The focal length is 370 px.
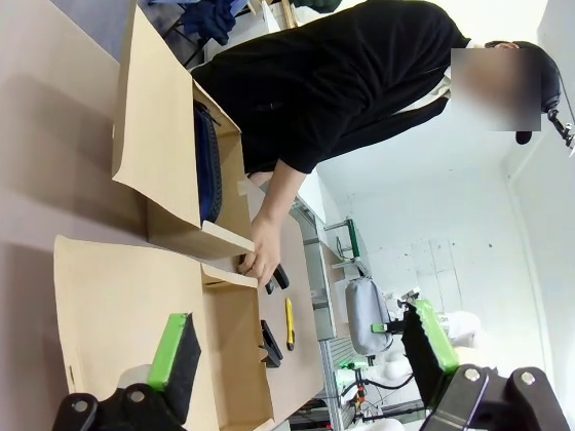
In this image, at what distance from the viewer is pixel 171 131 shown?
1.411ft

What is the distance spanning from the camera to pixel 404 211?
3789 millimetres

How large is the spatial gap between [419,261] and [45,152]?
3.670 meters

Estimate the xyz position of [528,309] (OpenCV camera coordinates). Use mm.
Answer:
(2434, 939, 3136)

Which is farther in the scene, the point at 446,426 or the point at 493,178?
the point at 493,178

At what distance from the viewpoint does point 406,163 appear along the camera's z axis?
3.543 metres

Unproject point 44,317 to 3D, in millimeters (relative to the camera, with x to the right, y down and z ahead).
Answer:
(-228, 95, 289)

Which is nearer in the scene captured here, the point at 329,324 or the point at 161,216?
the point at 161,216

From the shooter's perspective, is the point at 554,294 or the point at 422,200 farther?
the point at 422,200

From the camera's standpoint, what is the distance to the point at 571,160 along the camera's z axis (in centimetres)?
251.2

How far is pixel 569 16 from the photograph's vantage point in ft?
6.494

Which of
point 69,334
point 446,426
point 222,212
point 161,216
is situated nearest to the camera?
point 446,426

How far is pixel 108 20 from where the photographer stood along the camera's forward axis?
5.127ft

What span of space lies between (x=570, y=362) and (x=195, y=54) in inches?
159.09

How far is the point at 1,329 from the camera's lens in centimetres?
23.9

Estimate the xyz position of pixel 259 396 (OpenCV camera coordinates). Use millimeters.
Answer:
(-44, 288, 544)

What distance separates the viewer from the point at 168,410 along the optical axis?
0.284 ft

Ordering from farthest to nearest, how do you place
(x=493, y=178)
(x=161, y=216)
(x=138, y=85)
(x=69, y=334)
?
(x=493, y=178) → (x=161, y=216) → (x=138, y=85) → (x=69, y=334)

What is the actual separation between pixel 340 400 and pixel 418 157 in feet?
7.974

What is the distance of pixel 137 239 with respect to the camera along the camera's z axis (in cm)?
45.7

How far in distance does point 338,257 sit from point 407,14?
1901 millimetres

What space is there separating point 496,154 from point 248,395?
381.5cm

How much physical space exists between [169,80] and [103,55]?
0.119m
